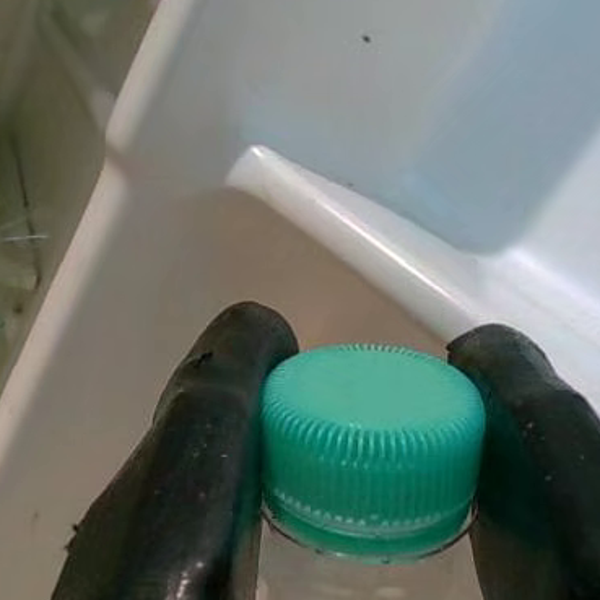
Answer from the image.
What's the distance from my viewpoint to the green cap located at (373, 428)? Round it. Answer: It's 7 centimetres away.
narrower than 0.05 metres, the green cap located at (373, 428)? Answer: Yep.
